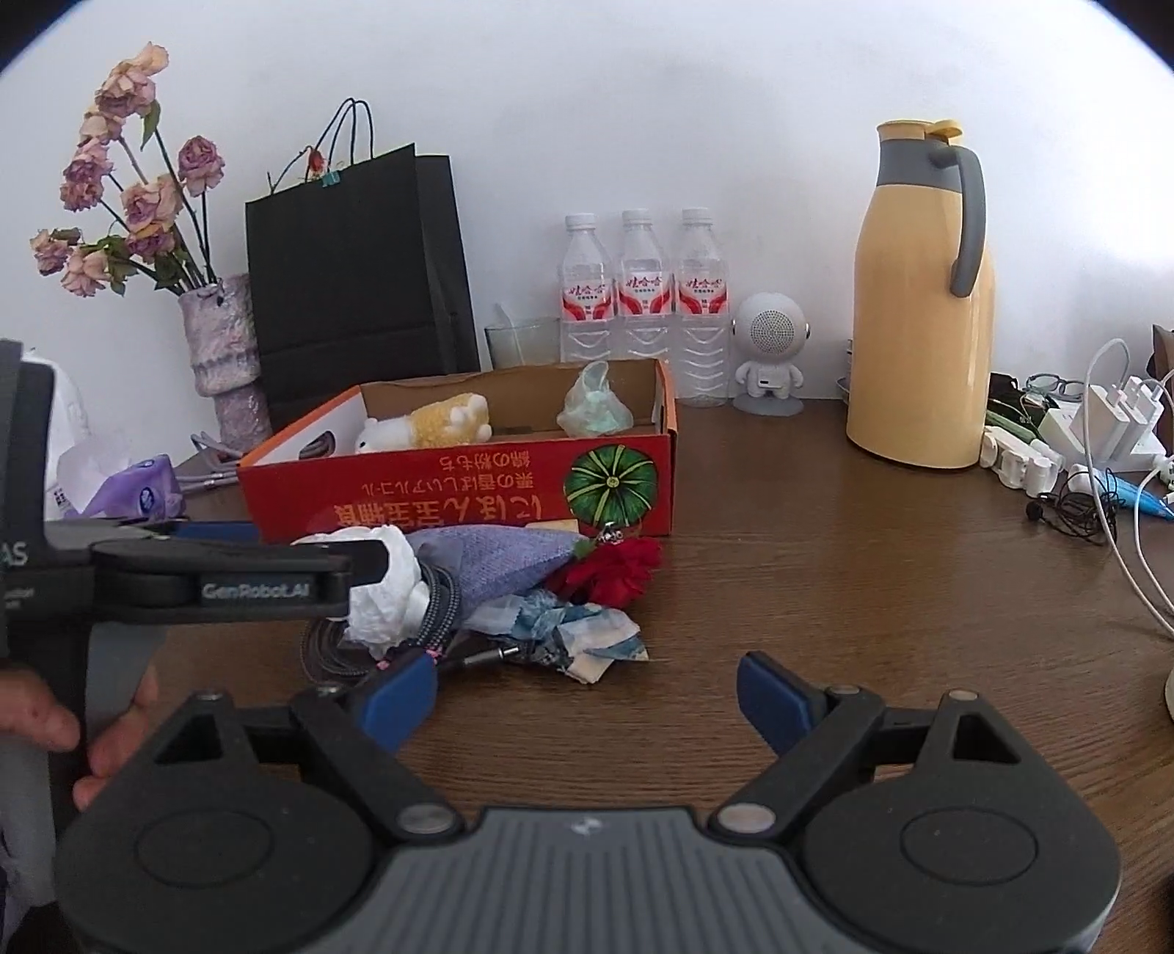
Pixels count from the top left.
[request] Reading across the image the way English is read, which one comes later, the red flower at (613, 574) or the purple cloth pouch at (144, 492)?
[reply] the red flower
[request] Cropping steadily from the right border, which object starts losing pixels first: the red flower at (613, 574) or the purple cloth pouch?
[reply] the red flower
[request] If the red cardboard box at (303, 481) were pushed to the right in the image, would it end up nearer the photo's centre?
[reply] yes
